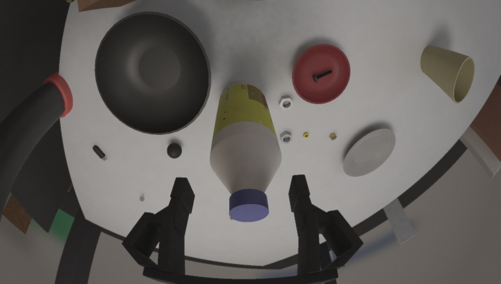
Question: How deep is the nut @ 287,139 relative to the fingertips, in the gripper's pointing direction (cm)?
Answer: 16.2 cm

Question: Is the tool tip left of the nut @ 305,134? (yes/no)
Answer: yes

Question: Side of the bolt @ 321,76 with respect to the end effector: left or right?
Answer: right

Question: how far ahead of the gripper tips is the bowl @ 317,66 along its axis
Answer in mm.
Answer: 162 mm

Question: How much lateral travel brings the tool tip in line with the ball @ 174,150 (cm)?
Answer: 11.8 cm left

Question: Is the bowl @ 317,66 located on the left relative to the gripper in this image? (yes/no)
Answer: no

